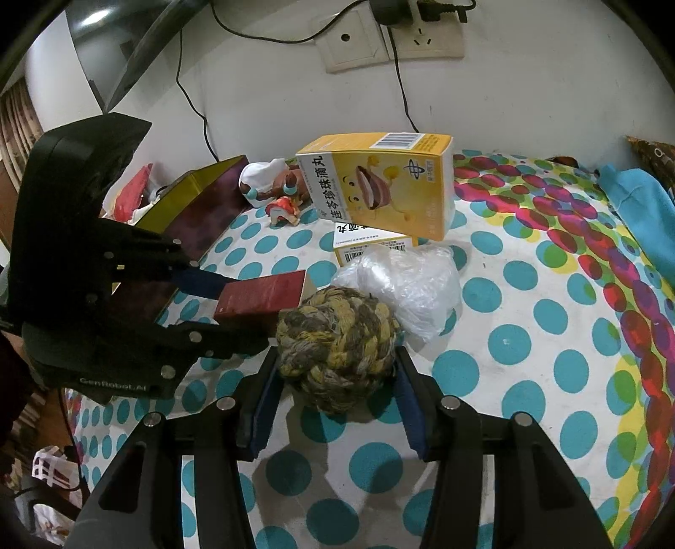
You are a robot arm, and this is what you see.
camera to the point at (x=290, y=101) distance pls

The depth at the point at (x=290, y=101) is 29.8 cm.

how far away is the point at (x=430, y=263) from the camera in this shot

Measured from the camera, the point at (x=430, y=263) is 11.6 cm away.

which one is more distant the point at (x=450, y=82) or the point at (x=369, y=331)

Of the two, the point at (x=450, y=82) and the point at (x=369, y=331), the farther is the point at (x=450, y=82).

